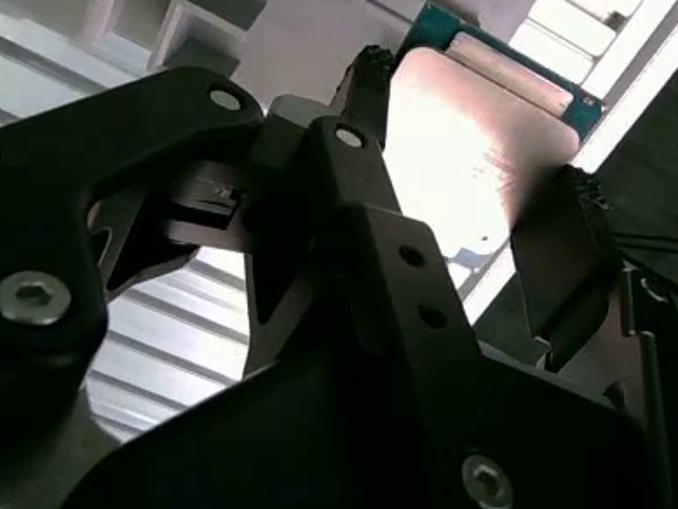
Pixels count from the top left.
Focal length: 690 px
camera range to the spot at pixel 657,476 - 2.9in
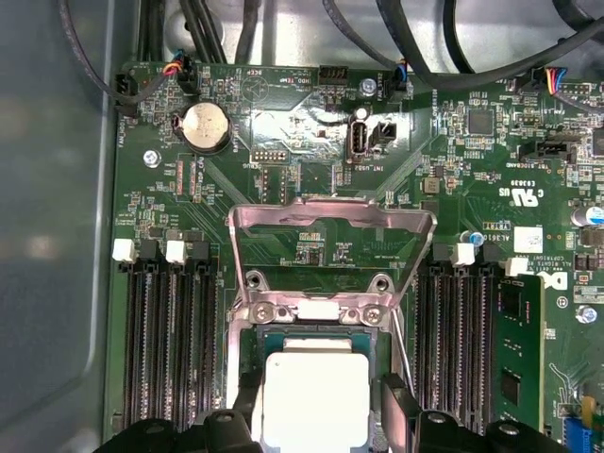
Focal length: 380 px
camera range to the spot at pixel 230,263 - 6.4in
